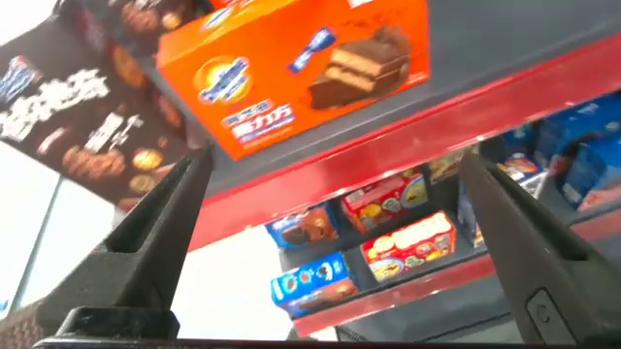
Quick one: point (x=201, y=117) nearer the lens than point (x=512, y=223)? Reply YES or NO.
Answer:
NO
Which is the more distant of point (x=419, y=177) and point (x=76, y=311)?
Answer:
point (x=419, y=177)
Estimate the true distance between point (x=76, y=311) and point (x=353, y=263). Give it in millimeters. Leave out the unit.
Answer:
430
What is the depth value of point (x=138, y=102) in millimeters? Leave out the unit.
Answer:
147
Roughly how far is point (x=201, y=117) from point (x=512, y=223) in the actual scene in millimeters? Leave out the unit.
Answer:
141
Which of the two, point (x=380, y=137) or point (x=353, y=263), is further from the camera?
Answer:
point (x=353, y=263)
